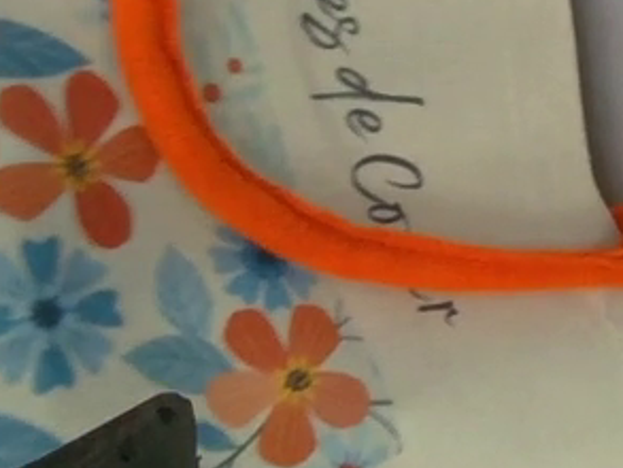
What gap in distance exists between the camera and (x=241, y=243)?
253mm

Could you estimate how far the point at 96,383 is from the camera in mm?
234

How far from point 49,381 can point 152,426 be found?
0.360 feet

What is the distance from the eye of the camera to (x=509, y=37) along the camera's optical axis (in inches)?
11.18

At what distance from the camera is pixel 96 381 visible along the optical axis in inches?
9.23

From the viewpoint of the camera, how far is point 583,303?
27.5 cm

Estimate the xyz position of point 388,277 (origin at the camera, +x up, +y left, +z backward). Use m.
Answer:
(-0.012, -0.022, -0.253)

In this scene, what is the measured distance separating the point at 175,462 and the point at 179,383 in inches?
4.02

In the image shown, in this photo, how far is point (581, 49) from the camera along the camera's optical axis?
294mm

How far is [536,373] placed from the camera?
0.881ft

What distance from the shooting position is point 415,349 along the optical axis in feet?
0.857

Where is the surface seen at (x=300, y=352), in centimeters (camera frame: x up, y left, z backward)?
(-3.2, 0.2, -25.2)

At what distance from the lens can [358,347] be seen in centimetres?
25.7

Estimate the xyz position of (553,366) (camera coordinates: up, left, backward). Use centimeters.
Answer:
(-4.0, -7.3, -27.0)
